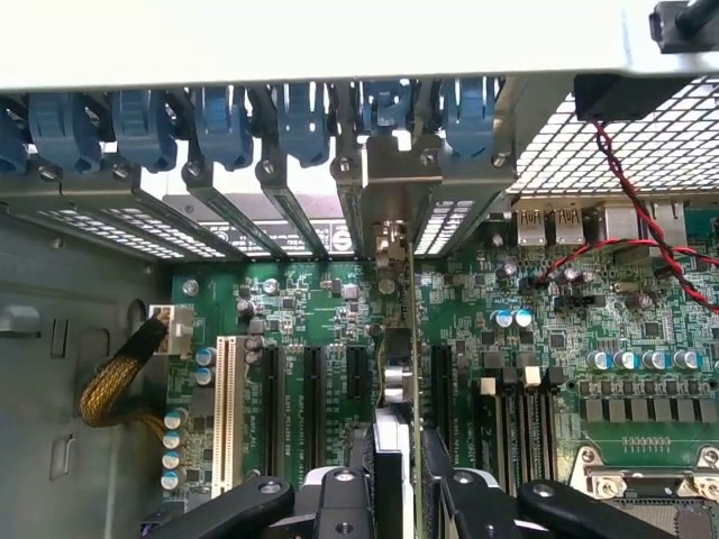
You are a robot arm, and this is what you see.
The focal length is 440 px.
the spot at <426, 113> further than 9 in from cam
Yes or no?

No.

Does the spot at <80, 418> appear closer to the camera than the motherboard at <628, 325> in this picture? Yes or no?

Yes.

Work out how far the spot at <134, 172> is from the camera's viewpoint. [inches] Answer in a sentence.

In this image, the depth of the spot at <134, 172> is roughly 4.7 in.

